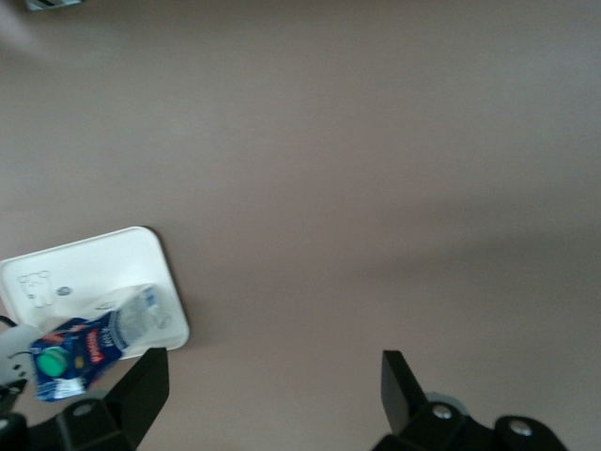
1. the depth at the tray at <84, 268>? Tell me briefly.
Approximately 61.8 centimeters.
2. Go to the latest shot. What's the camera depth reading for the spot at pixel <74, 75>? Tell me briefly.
Maybe 55.1 centimeters.
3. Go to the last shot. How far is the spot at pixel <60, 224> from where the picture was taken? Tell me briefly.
60.4 centimeters from the camera.
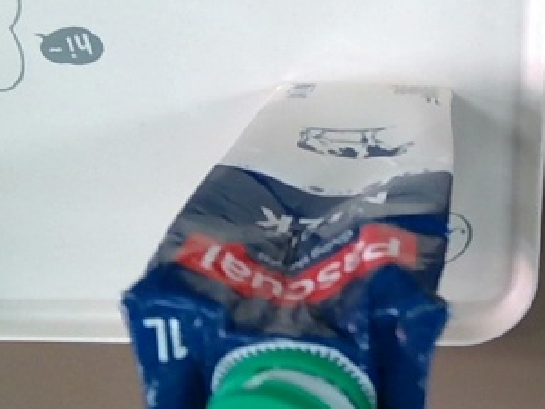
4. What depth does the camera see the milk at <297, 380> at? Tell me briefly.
Depth: 12.5 centimeters.
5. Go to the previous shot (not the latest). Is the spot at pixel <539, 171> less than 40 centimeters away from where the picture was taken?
No
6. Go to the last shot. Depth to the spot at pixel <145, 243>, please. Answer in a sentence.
The camera is 34.9 centimeters from the spot at pixel <145, 243>.
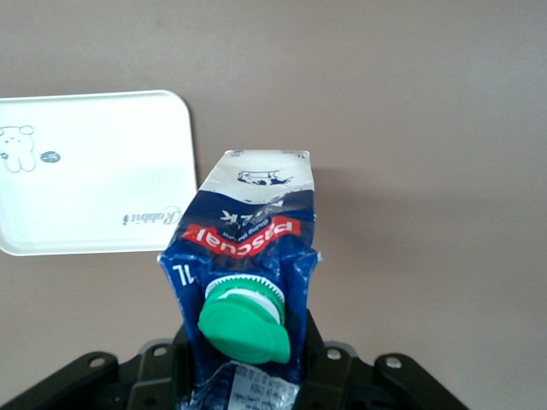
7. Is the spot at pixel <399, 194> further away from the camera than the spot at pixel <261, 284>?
Yes
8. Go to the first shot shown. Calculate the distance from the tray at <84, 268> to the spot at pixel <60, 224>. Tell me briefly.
Straight line: 8.4 centimeters.
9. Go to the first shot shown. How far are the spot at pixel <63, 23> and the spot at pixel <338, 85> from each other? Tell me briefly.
approx 42.0 centimeters
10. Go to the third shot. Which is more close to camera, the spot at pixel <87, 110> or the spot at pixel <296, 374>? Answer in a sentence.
I'd say the spot at pixel <296, 374>.
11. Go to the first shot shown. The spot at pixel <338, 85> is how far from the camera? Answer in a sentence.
The camera is 52.4 centimeters from the spot at pixel <338, 85>.
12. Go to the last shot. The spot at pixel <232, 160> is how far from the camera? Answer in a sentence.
The depth is 24.1 centimeters.
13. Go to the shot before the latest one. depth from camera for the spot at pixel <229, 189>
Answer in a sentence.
It's 18.5 centimeters away.
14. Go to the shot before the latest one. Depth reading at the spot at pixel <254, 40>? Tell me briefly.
Around 30.2 centimeters.
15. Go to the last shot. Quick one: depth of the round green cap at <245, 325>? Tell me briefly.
About 11.4 centimeters.
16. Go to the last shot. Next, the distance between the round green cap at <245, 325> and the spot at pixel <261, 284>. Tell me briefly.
Just about 1.5 centimeters.
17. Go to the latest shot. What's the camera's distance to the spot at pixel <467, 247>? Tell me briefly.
Depth: 48.9 centimeters.
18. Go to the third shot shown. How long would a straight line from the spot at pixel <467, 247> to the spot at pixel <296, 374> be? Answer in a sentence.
I'd say 45.7 centimeters.
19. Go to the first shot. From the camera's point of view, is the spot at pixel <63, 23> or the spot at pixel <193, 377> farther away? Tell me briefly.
the spot at pixel <193, 377>
